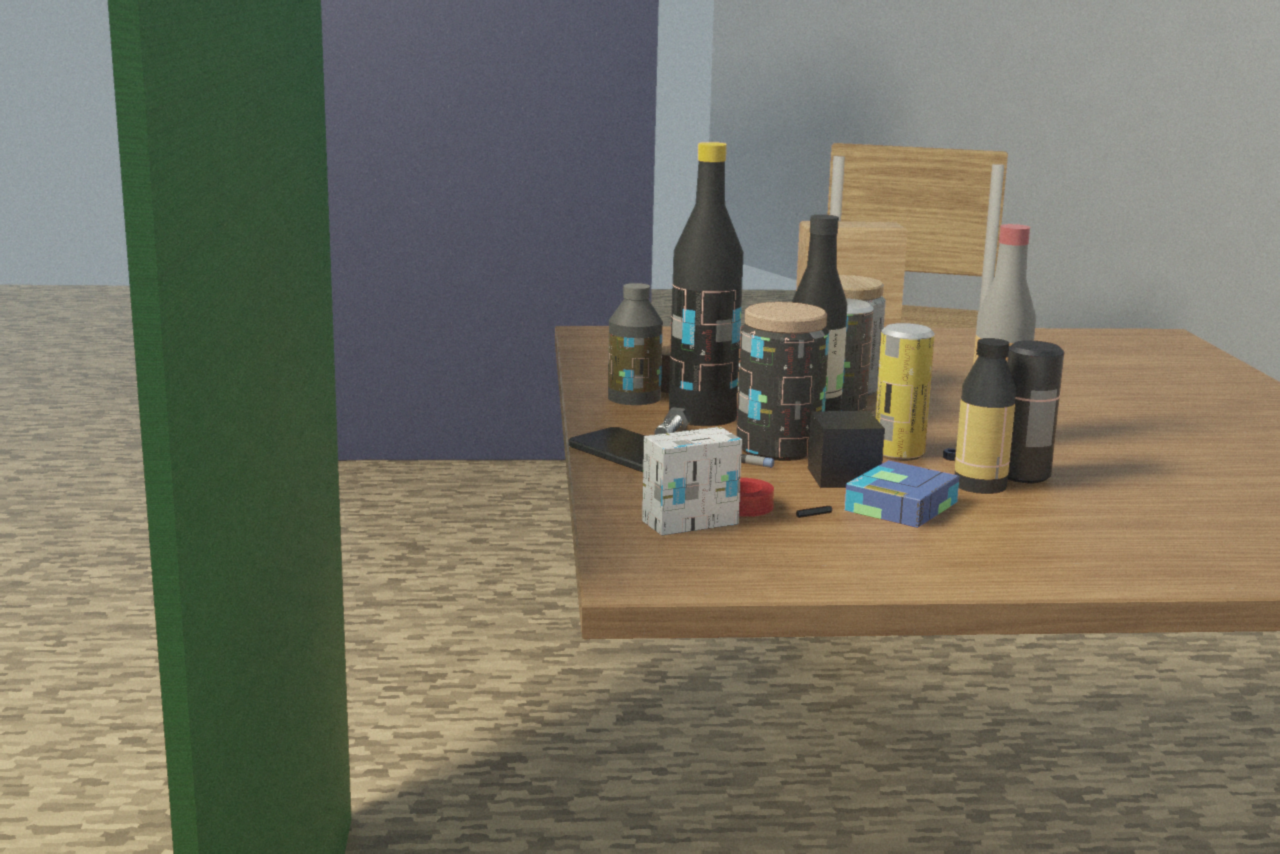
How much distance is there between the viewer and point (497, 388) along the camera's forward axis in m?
3.923

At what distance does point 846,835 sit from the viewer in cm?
229.4

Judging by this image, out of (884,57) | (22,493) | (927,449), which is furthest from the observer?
(884,57)

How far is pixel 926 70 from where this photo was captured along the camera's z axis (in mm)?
5528

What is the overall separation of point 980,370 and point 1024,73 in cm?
397.5

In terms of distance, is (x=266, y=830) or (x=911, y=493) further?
(x=266, y=830)

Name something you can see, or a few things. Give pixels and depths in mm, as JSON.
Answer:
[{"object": "block", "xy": [843, 446], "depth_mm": 1454}, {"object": "bolt", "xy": [674, 422], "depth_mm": 1604}]

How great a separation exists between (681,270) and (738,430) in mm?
188

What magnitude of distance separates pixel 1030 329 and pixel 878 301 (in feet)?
0.743

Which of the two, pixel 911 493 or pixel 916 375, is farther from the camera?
pixel 916 375

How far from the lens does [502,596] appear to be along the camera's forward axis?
10.267 ft

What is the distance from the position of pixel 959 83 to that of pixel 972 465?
421.3cm

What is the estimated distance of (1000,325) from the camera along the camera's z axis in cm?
156.3

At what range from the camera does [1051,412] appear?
147.1 cm

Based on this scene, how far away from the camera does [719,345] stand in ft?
5.342

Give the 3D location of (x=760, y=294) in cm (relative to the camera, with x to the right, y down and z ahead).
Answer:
(48.5, -53.3, 608.7)

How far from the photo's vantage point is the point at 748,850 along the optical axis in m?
2.249

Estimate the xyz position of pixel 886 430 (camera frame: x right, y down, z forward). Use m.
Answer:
(0.252, 0.004, 1.545)
